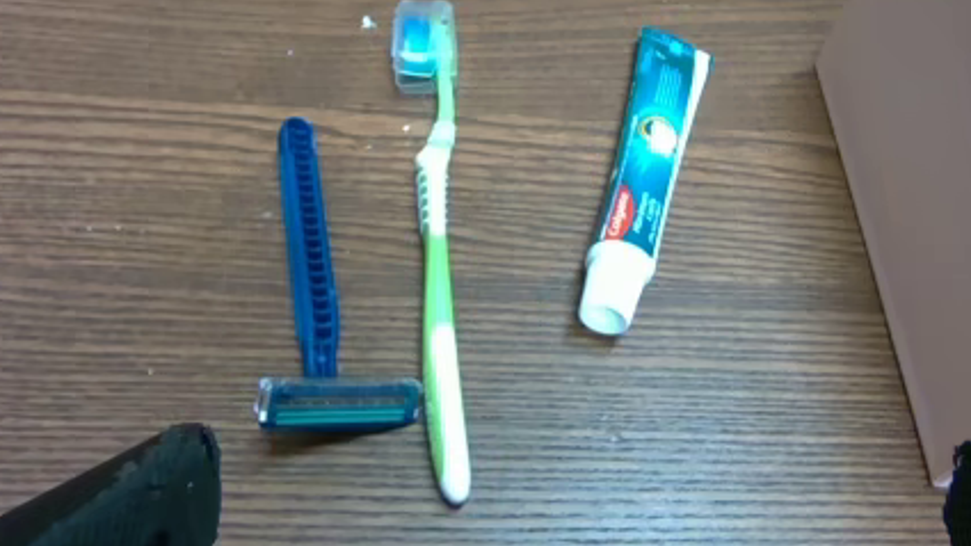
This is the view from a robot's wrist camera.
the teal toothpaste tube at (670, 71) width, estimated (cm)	2.1
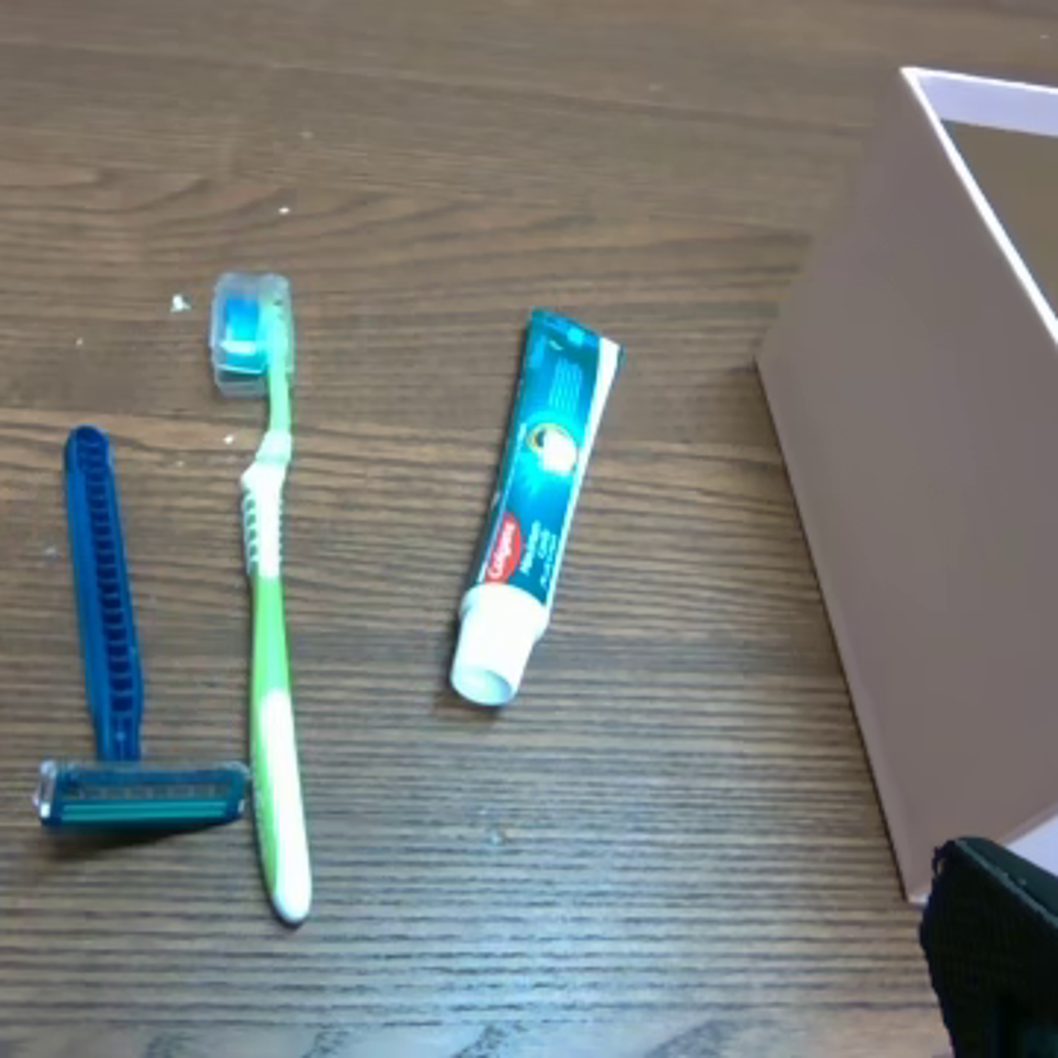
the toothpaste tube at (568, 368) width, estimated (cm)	2.1
